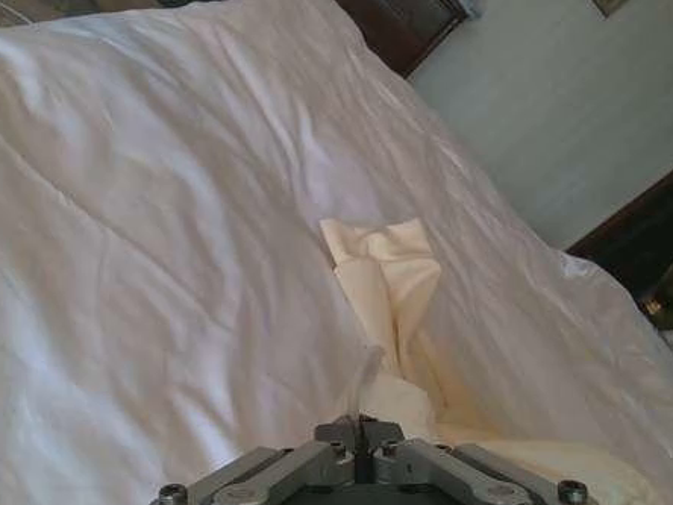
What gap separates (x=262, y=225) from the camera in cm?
45.8

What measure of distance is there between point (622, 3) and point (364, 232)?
335.6cm

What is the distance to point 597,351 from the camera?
44.25 inches

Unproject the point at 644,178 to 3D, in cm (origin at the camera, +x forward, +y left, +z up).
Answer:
(363.8, -184.6, 44.1)

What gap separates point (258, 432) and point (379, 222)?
38.3cm

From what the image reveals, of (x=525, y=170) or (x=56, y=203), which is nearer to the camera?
(x=56, y=203)

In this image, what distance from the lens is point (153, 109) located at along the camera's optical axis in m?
0.435

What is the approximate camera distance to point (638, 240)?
11.735 ft

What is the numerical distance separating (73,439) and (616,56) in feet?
12.237

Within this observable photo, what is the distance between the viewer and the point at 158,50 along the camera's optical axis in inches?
21.57

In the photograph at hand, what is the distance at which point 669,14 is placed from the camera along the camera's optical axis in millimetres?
3270

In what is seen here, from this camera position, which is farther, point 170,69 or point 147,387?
point 170,69

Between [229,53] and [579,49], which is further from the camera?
[579,49]

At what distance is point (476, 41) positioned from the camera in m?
3.405

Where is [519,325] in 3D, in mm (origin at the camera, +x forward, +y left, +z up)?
(834, -255, -102)

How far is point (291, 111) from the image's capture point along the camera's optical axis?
2.264 ft

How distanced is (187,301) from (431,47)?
2.896 meters

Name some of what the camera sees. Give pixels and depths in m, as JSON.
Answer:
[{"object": "garment", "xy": [391, 288], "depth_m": 0.517}]
